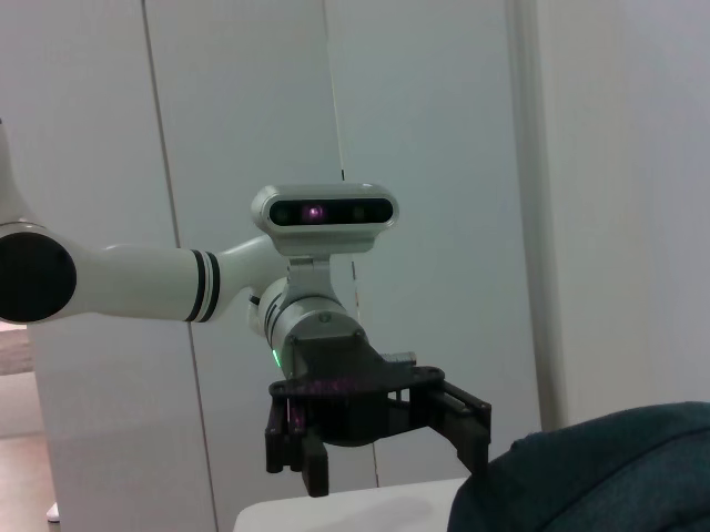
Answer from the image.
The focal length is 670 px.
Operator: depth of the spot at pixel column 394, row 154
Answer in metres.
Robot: 1.466 m, roughly.
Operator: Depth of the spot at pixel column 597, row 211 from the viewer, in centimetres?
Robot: The camera is 110.9 cm from the spot at pixel column 597, row 211.
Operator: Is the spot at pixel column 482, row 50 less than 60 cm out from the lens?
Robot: No
